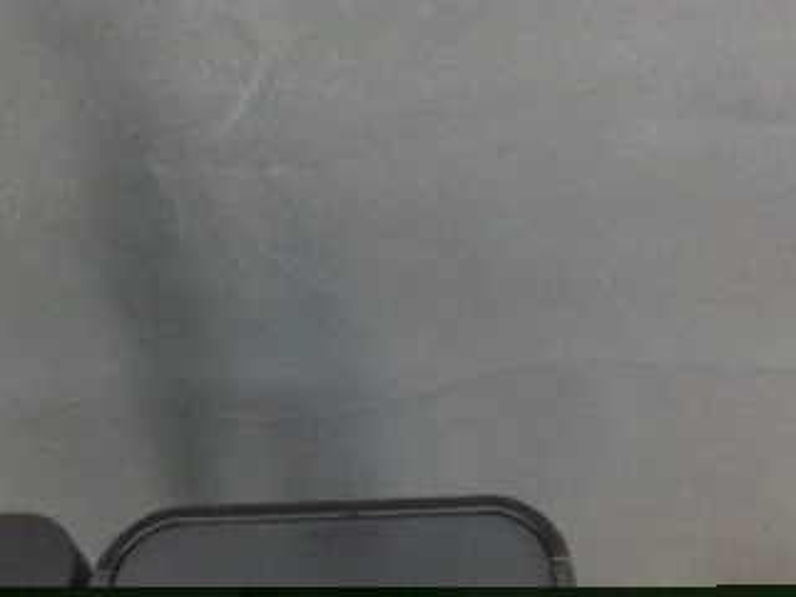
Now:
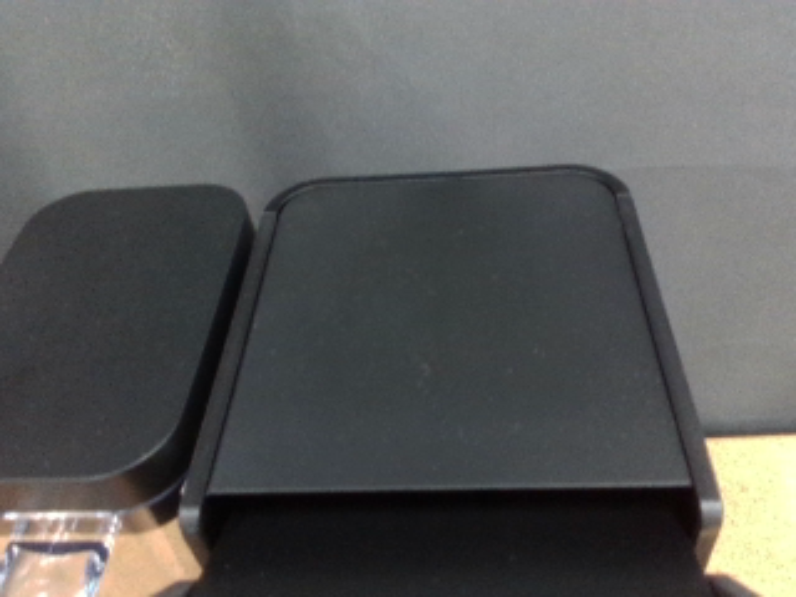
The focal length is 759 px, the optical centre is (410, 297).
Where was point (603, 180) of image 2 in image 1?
[537, 529]
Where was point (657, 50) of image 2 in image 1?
[598, 250]
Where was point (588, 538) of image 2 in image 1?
out of view
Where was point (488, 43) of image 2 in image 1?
[409, 244]
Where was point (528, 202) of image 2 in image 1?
[441, 564]
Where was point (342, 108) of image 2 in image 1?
[239, 308]
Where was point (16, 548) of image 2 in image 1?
out of view
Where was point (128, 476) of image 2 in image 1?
out of view
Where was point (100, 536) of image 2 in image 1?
out of view
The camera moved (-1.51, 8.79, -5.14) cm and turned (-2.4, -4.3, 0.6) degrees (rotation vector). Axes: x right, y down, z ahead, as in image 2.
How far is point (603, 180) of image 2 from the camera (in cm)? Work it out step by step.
Same point in image 1: (537, 529)
Lens distortion: small
Corrected for the turn = (537, 529) rotated by (2.4, 4.3, -0.6) degrees = (597, 496)
Shift in y = 496 − 180 = 316 px
Pixels from centre = 496 − 297 = 199 px
Depth = (focal length × move down − pixels from centre × move ahead) ÷ shift = (759 × 8.79 − 199 × (-5.14)) ÷ 316 = (6671.61 − (-1022.86)) ÷ 316 = 7694.47 ÷ 316 = 24.3 cm
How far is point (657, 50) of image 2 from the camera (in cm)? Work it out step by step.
Same point in image 1: (598, 250)
Lens distortion: small
Corrected for the turn = (598, 250) rotated by (2.4, 4.3, -0.6) degrees = (660, 214)
Shift in y = 214 − 50 = 164 px
Pixels from centre = 214 − 297 = -83 px
Depth = (focal length × move down − pixels from centre × move ahead) ÷ shift = (759 × 8.79 − (-83) × (-5.14)) ÷ 164 = (6671.61 − 426.62) ÷ 164 = 6244.99 ÷ 164 = 38.1 cm
